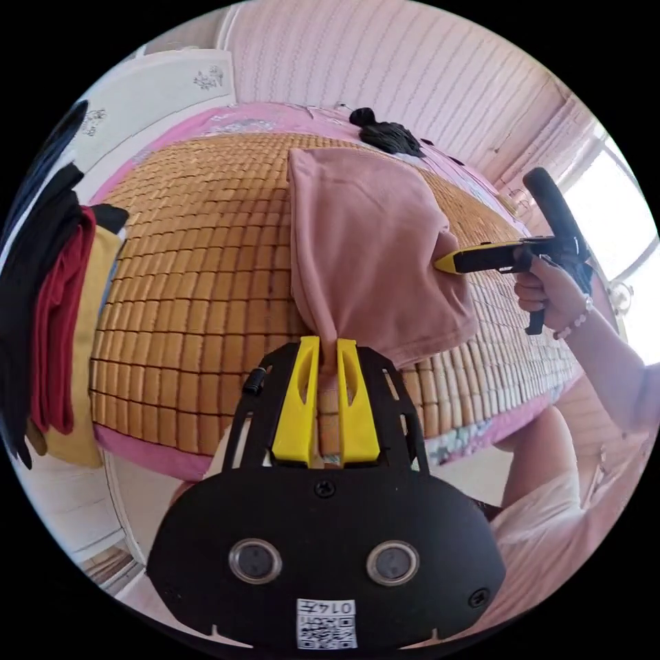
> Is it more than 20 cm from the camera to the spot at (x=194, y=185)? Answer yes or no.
Yes
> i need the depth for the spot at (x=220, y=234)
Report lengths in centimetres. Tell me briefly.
About 23.9 cm.
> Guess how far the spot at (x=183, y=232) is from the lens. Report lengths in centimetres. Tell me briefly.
Close to 22.8 cm.
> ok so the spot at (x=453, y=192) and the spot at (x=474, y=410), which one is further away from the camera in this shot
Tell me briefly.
The spot at (x=453, y=192) sits farther back.
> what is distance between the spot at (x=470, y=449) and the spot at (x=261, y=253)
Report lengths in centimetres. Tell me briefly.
The distance is about 42.1 cm.
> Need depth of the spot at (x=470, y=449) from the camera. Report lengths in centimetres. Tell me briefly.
The camera is 22.1 cm from the spot at (x=470, y=449).
